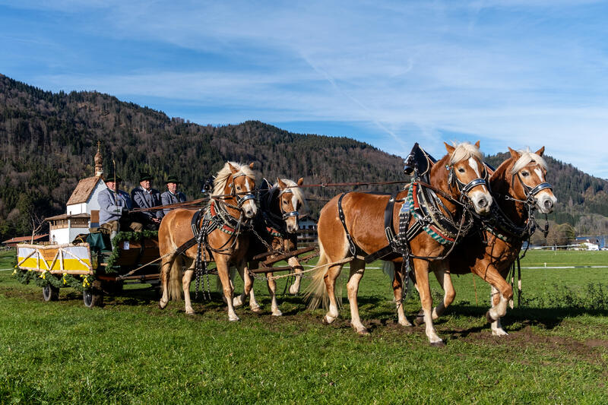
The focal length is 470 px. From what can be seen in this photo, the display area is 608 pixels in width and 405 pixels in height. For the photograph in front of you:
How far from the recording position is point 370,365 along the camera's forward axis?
515cm

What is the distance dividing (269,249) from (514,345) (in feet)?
15.1

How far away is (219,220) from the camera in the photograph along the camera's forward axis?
8.80m

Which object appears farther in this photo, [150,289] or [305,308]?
[150,289]

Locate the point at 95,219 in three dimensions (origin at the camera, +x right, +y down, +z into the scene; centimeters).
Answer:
(-463, 37, 1054)

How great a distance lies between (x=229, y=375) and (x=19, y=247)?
10.7 metres

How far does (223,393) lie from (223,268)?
4.55 meters

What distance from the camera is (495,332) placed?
7082 mm

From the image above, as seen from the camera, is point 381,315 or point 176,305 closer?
point 381,315

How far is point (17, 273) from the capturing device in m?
12.8

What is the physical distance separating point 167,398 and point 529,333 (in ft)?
18.0

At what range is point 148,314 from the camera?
29.9 feet

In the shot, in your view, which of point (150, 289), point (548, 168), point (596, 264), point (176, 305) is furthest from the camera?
point (596, 264)

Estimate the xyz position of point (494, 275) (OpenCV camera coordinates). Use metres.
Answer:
(2.73, 1.05, 6.80)

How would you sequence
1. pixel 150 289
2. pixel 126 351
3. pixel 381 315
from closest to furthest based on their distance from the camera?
pixel 126 351
pixel 381 315
pixel 150 289

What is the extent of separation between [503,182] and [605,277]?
17.3 metres

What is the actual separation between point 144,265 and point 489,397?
797 centimetres

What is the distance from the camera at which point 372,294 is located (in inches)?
551

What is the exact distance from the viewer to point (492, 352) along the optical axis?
19.8 feet

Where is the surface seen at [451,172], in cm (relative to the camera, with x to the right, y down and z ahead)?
(197, -40, 637)

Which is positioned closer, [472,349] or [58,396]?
[58,396]

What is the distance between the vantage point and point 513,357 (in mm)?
5758

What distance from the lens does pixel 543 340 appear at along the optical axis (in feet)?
22.0
